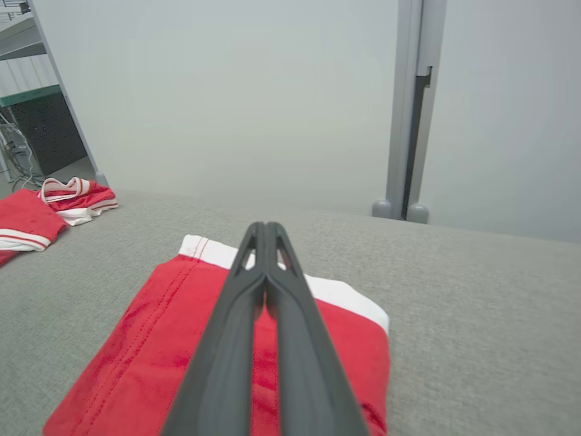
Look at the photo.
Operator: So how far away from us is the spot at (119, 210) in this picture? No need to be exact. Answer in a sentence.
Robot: The camera's distance to the spot at (119, 210) comes out to 44 centimetres.
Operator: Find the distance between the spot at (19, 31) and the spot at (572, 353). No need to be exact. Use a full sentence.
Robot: The spot at (572, 353) lies at a distance from the spot at (19, 31) of about 157 centimetres.
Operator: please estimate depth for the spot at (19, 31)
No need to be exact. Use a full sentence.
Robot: Along the camera's viewing axis, the spot at (19, 31) is 93 centimetres out.
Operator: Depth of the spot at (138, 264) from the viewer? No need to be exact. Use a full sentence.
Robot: The distance between the lens and the spot at (138, 264) is 30 centimetres.
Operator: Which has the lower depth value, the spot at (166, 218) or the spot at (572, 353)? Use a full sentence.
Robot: Between the spot at (166, 218) and the spot at (572, 353), the lens is nearest to the spot at (572, 353).
